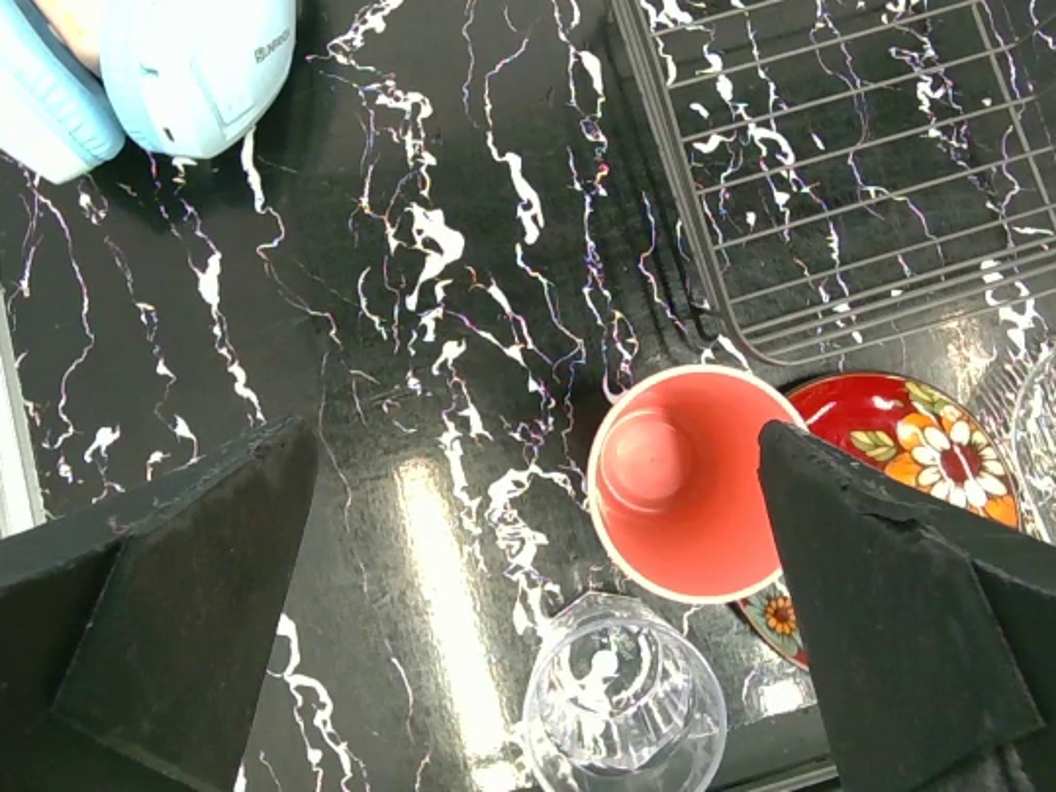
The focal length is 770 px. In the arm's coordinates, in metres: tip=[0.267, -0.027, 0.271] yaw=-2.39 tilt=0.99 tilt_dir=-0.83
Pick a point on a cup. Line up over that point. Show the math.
Cup: at (694, 479)
Spot straight below the gripper: (535, 425)
Offset right in the image: about 0.083 m
Offset up in the image: about -0.027 m
Image right, in the arm's axes = (cos(yaw), sin(yaw)) = (cos(-2.39), sin(-2.39)) = (-0.731, -0.683)
Image up, in the arm's axes = (-sin(yaw), cos(yaw)) = (0.683, -0.731)
Move = offset right * image right + offset up * image up = 0.083 * (-0.731, -0.683) + (-0.027) * (0.683, -0.731) = (-0.079, -0.037) m
Target = tip + move = (0.267, -0.027) + (-0.079, -0.037) = (0.188, -0.064) m
Distance to move = sqrt((-0.079)^2 + (-0.037)^2) = 0.087 m
Lined up to begin with (within 0.02 m)? 0.087 >= 0.02, so no
